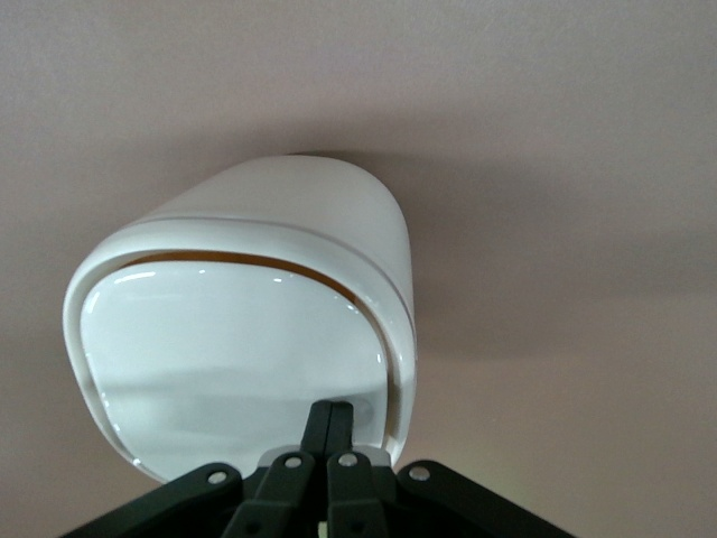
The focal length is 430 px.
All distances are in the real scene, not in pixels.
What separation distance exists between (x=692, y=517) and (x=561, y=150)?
1.139 feet

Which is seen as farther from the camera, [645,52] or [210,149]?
[210,149]

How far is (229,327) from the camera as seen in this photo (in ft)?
0.468

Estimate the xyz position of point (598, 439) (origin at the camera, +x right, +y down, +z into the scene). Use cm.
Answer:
(18.4, 13.3, 33.4)

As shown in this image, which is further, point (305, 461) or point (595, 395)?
point (595, 395)

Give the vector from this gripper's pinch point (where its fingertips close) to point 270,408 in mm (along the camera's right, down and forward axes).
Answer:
(-24, -3, 3)

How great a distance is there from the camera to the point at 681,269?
26.4 cm

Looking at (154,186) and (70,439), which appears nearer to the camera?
(154,186)

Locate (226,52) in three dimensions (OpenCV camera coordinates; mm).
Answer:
(-74, -118, 232)

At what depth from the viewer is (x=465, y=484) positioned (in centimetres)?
9.9

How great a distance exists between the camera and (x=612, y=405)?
0.317 m

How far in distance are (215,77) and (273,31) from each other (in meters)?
0.042

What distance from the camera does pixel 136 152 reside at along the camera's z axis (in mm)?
262

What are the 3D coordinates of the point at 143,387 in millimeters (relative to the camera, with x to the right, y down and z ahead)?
(-82, 44, 160)

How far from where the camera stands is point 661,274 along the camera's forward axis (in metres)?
0.267

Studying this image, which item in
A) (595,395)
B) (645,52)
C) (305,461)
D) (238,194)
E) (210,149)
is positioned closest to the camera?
(305,461)

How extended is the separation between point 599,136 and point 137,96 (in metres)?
0.261

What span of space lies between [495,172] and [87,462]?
1.456 feet

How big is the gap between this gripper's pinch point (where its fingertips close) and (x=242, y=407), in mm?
35

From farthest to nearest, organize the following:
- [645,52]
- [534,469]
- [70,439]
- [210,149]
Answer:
1. [70,439]
2. [534,469]
3. [210,149]
4. [645,52]

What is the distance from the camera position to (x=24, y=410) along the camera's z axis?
38.1cm

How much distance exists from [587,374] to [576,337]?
0.035 m

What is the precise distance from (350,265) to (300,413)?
0.061m

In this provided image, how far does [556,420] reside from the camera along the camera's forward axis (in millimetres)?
329

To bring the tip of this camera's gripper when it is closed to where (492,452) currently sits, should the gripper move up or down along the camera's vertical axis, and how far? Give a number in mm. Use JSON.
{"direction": "down", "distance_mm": 96}

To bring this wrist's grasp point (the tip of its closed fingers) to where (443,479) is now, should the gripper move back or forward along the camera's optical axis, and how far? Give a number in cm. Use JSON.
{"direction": "back", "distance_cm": 5.5}

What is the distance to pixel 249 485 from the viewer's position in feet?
0.350
